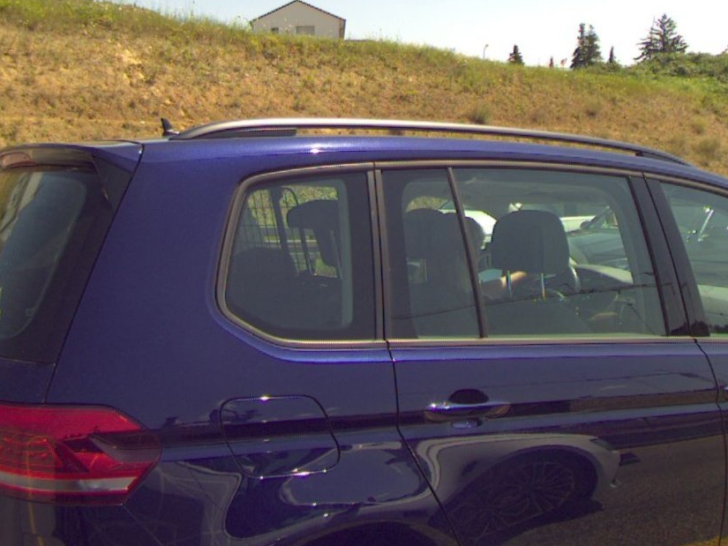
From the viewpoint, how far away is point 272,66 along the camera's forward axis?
25.2 metres

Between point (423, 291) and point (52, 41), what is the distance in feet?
70.8

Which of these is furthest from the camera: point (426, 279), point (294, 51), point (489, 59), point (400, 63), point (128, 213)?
point (489, 59)

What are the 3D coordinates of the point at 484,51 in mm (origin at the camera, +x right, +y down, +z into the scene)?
(4931, -8747, 35592)

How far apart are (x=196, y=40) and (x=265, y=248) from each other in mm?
22510

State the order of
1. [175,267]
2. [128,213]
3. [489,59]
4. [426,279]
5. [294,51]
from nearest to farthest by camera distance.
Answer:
[128,213] → [426,279] → [175,267] → [294,51] → [489,59]

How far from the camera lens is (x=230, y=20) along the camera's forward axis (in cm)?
2638

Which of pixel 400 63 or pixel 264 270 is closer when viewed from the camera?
pixel 264 270

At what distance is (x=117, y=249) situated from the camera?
1731 millimetres

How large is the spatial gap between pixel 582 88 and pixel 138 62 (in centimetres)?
1861

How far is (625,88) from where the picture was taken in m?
36.1

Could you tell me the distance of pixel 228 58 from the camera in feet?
80.5

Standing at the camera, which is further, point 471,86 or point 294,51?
point 471,86

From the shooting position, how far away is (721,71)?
4392 cm

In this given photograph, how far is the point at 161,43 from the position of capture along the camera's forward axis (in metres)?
23.5

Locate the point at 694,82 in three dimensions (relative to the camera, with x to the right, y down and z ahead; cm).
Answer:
(1483, -828, 3988)

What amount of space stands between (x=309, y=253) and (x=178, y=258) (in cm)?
102

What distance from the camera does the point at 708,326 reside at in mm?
2632

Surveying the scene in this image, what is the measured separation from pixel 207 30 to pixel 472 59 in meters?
11.2

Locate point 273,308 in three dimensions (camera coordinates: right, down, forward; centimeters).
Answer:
(-31, 12, 298)

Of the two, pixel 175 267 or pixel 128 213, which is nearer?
pixel 128 213

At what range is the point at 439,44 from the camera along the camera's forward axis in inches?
1276

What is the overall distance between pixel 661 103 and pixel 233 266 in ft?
119
